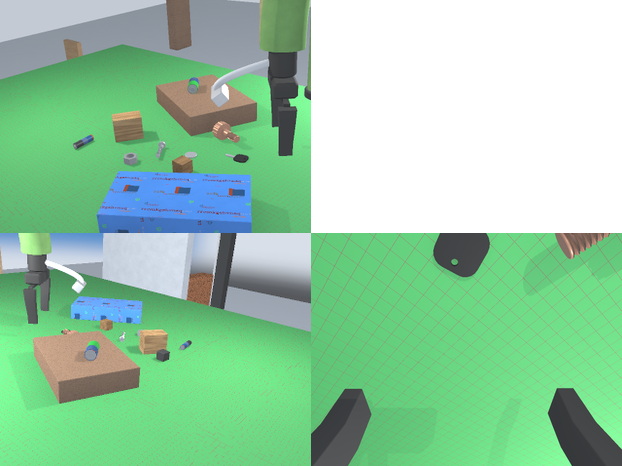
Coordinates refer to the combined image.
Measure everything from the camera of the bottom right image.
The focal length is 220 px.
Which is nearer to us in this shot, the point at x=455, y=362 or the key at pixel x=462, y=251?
The key at pixel x=462, y=251 is nearer the lens.

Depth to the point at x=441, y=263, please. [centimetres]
It's roughly 12.3 centimetres from the lens.

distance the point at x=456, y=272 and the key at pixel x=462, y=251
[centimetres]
Roughly 1.2 centimetres.

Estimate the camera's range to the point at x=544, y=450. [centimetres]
Close to 25.1 centimetres.

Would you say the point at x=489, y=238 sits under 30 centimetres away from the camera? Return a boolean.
True

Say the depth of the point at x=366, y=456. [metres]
About 0.255 metres.

